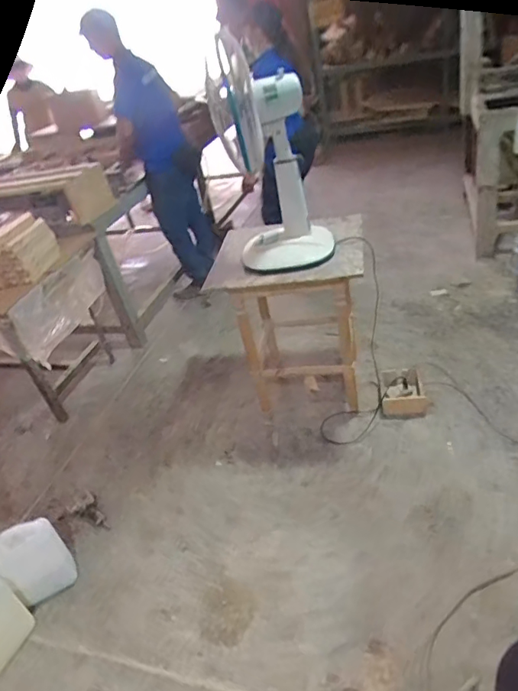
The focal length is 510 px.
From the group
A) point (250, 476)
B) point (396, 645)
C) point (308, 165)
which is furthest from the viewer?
point (308, 165)

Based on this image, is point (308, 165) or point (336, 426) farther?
point (308, 165)

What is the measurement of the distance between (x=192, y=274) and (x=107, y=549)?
1.497 metres

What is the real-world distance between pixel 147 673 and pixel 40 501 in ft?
2.740

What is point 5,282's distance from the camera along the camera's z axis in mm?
1901

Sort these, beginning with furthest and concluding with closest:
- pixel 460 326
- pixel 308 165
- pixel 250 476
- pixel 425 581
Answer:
pixel 308 165 → pixel 460 326 → pixel 250 476 → pixel 425 581

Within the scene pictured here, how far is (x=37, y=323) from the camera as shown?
6.208ft

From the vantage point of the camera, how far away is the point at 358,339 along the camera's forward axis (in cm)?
219.7

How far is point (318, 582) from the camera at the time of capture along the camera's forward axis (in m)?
1.487

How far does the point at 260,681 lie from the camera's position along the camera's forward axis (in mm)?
1308

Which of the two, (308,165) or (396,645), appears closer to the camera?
(396,645)

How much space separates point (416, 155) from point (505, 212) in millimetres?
505

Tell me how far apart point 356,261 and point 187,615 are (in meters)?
1.193

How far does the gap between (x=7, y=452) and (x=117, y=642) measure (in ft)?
3.247

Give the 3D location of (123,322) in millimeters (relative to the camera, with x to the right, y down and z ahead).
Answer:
(-654, -109, 2467)

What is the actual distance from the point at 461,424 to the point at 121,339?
5.153 ft

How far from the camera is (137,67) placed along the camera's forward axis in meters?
2.248

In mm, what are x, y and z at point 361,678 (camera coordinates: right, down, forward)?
(255, 825, 1268)

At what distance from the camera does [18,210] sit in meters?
2.367

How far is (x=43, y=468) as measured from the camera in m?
2.013

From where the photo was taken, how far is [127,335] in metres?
2.490

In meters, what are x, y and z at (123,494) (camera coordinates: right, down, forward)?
(-0.491, 0.541, 1.854)
